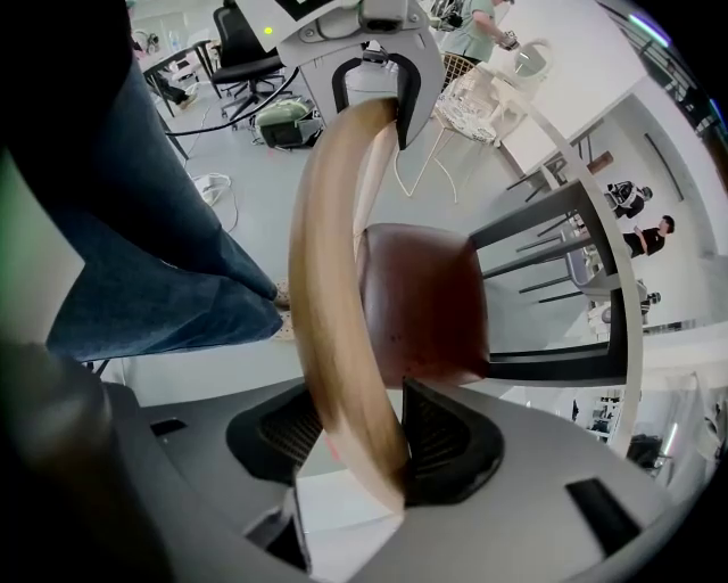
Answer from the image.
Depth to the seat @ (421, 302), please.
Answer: Depth: 34 cm.
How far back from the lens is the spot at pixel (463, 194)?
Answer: 105 cm, roughly.
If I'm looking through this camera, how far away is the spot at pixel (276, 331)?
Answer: That's 65 cm.
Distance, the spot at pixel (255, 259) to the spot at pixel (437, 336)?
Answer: Roughly 78 cm in a straight line.
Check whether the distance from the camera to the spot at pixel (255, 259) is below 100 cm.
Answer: Yes.
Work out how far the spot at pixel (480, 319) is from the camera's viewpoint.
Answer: Close to 36 cm.
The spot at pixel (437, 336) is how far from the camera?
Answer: 33 cm.
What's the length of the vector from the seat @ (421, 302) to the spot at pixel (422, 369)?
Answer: Estimated: 13 cm.
